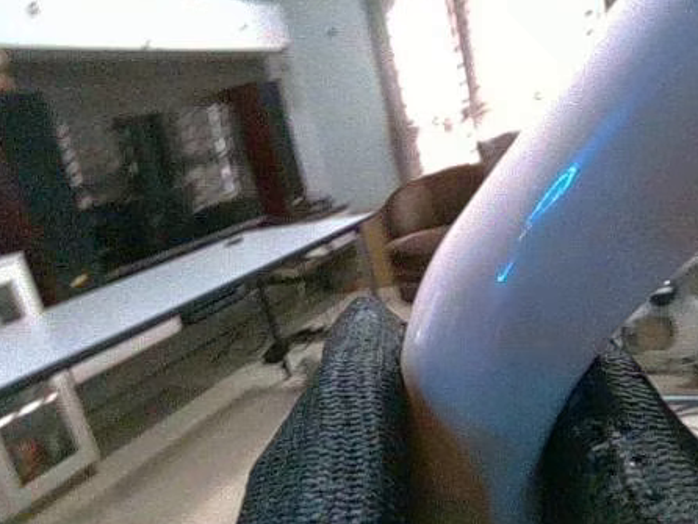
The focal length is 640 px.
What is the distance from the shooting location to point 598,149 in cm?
6.3

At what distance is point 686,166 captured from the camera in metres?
0.061

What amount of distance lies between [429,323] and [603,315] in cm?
1.9

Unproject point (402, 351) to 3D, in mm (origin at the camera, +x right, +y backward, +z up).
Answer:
(7, -78, -11)

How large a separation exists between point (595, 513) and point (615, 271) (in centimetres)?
2.4

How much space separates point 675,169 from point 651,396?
0.089ft

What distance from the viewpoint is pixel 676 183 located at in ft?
0.201

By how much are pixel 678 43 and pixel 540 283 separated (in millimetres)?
27

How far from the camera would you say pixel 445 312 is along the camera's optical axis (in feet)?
0.232

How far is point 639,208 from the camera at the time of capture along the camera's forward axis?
2.45 inches

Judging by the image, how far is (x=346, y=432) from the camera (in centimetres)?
6.2

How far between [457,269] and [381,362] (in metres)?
0.016

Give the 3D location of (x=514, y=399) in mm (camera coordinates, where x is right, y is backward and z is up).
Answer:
(18, -67, -15)

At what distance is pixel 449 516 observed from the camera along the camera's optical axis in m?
0.076

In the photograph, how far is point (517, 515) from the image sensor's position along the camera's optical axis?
7.4 centimetres

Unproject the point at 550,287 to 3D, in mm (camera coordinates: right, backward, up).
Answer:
(21, -65, -3)

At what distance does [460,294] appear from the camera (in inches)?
2.74
